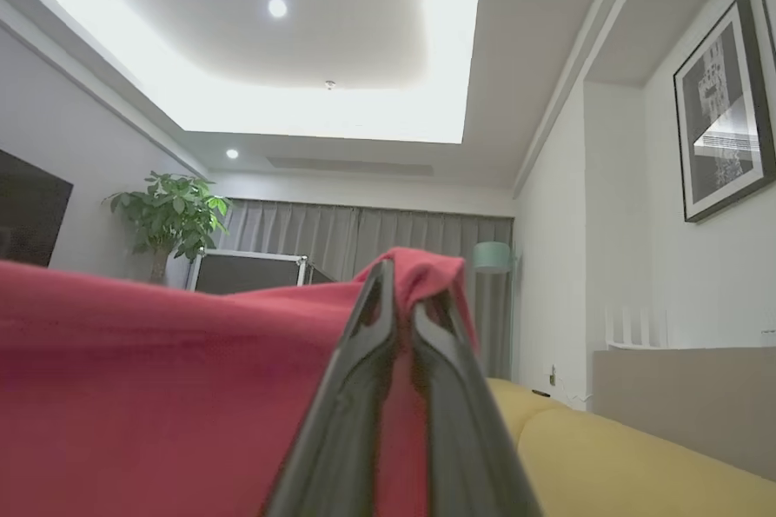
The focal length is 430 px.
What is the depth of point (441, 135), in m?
3.152
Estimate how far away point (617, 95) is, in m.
2.009
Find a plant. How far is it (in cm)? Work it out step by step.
Position in the image: (170, 216)
Opposite edges: (135, 242), (215, 195)
Apparent size = sqrt((215 - 135)**2 + (242 - 195)**2) = 93 px
Real size ~ 69.9 cm
Distance from the camera = focal length * real size / apparent size = 430 * 69.9 / 93 = 323.2 cm
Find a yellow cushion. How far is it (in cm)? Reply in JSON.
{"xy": [669, 456], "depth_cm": 74.1}
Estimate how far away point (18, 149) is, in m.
2.299
